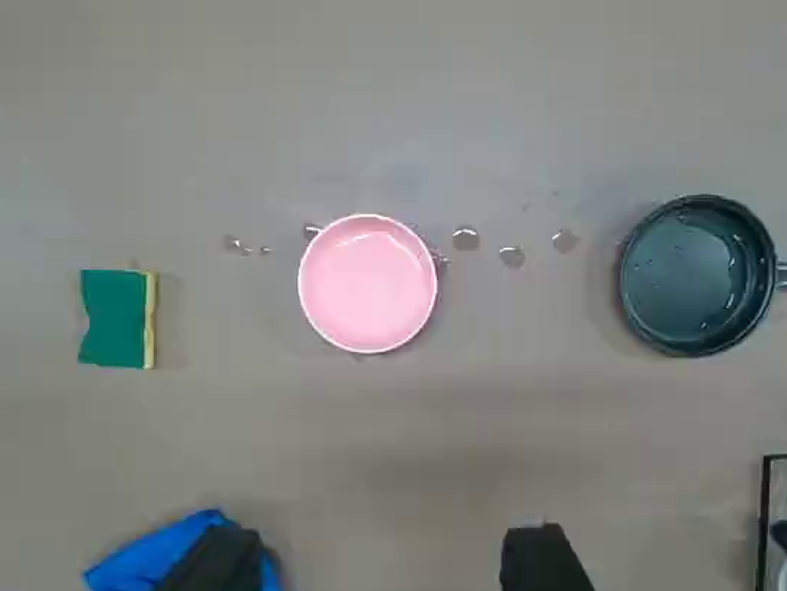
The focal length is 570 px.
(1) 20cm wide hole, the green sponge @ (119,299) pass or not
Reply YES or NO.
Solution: YES
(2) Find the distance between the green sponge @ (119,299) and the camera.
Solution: ~59.6cm
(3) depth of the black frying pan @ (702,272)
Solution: ~59.8cm
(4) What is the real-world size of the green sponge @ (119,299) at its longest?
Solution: ~10.2cm
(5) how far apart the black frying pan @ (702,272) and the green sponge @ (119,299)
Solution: ~61.9cm
